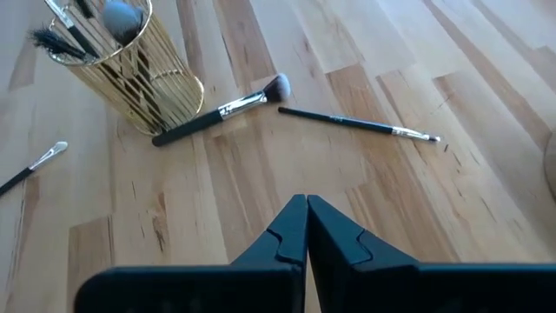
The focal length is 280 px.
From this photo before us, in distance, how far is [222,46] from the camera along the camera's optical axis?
31.5 cm

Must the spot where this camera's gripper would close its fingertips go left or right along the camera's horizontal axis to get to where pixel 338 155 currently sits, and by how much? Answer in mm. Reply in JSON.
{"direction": "right", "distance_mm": 36}

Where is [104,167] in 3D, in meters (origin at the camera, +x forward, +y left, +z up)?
(0.267, 0.172, -0.009)

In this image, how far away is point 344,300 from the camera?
0.06 metres

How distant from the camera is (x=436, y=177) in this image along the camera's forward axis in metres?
0.23

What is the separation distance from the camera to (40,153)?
283 mm

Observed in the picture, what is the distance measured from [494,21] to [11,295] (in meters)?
0.51

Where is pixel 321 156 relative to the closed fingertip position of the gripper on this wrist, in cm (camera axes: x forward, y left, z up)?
(13.7, -2.2, 1.9)

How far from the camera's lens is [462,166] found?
22.8 centimetres

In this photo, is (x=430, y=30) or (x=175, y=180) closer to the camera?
(x=175, y=180)

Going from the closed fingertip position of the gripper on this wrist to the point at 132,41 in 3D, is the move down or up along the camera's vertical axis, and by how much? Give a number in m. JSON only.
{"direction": "up", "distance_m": 0.096}

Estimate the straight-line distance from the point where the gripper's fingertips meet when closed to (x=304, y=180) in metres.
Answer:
0.13

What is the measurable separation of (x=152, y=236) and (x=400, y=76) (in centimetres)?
26.7

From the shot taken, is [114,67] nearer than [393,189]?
Yes

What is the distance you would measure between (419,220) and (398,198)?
0.02 metres

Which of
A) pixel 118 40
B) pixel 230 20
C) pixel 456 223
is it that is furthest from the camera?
pixel 230 20

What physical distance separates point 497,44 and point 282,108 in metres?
0.22

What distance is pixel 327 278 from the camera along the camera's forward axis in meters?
0.08

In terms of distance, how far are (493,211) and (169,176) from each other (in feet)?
0.88

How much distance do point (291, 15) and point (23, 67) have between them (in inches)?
12.90

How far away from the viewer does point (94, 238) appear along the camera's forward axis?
0.784ft

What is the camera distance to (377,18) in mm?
305

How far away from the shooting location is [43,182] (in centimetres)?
26.8

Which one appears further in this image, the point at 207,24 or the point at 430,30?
the point at 207,24

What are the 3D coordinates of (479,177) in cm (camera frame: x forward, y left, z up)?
(22.2, -15.5, -1.6)

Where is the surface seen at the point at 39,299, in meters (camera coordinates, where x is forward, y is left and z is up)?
(0.224, 0.196, -0.113)

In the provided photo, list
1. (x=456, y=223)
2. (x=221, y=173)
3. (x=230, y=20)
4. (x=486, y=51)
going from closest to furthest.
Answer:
(x=456, y=223), (x=221, y=173), (x=486, y=51), (x=230, y=20)
